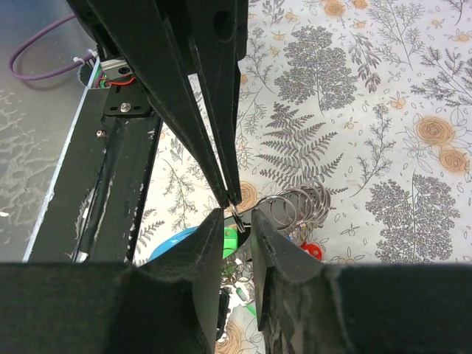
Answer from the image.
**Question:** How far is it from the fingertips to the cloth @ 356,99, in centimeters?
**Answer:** About 28 centimeters.

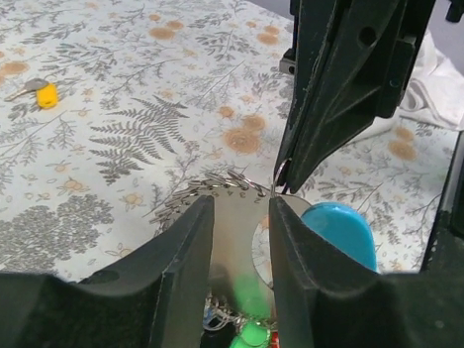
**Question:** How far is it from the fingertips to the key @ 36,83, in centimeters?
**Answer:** About 41 centimeters.

